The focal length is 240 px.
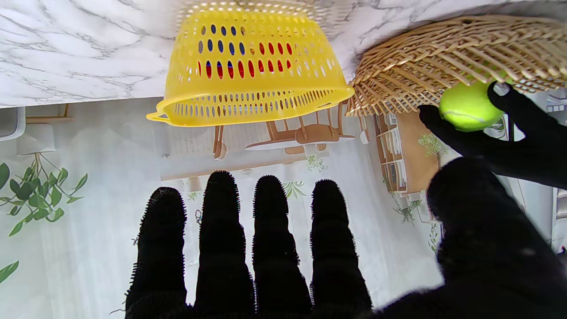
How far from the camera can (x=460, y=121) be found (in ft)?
0.900

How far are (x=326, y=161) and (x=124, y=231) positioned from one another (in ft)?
1.897

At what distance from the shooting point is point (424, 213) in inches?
39.70

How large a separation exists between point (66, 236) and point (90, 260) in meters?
0.075

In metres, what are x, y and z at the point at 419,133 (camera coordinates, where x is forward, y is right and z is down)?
(1.019, 0.602, -0.121)

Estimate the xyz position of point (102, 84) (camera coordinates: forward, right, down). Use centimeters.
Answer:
(30.6, -22.3, -9.9)

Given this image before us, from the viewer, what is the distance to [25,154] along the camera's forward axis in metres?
0.528

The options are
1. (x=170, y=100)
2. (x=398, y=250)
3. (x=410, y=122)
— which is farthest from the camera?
(x=410, y=122)

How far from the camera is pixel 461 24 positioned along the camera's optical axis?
23.6 centimetres

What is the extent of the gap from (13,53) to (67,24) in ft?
0.259

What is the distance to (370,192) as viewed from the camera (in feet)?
2.826

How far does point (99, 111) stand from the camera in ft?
1.907

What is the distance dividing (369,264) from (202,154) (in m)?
0.643

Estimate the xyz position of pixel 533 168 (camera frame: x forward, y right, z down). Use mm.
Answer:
(246, 266, 6)

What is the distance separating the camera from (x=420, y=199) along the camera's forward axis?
100.4 centimetres

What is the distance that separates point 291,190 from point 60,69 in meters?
0.563

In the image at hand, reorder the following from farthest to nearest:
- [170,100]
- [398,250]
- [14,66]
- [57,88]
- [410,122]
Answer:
[410,122], [398,250], [57,88], [14,66], [170,100]

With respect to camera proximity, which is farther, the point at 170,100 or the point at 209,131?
the point at 209,131

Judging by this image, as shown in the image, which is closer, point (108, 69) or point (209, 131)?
point (108, 69)

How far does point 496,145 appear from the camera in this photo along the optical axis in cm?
27.0

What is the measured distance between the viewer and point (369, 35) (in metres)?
0.260

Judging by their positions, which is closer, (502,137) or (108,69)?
(108,69)

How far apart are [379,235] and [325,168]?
1.062 feet
